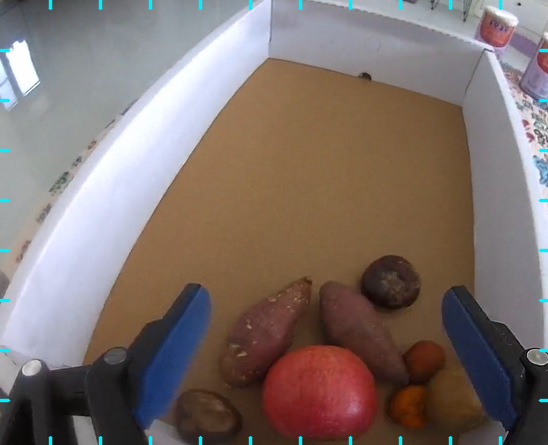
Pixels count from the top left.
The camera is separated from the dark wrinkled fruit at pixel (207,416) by 0.174 m.
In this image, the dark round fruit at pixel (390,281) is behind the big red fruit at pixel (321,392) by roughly 0.072 m.
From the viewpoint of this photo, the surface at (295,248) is 0.265 m away.
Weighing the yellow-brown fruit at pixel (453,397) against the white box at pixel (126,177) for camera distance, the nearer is the yellow-brown fruit.
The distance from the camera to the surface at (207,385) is 0.207 m.
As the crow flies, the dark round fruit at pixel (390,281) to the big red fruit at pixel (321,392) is 0.104 m.
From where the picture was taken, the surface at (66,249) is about 0.179 m away.
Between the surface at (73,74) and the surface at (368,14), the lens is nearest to the surface at (368,14).
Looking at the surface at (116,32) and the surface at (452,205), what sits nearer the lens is the surface at (452,205).
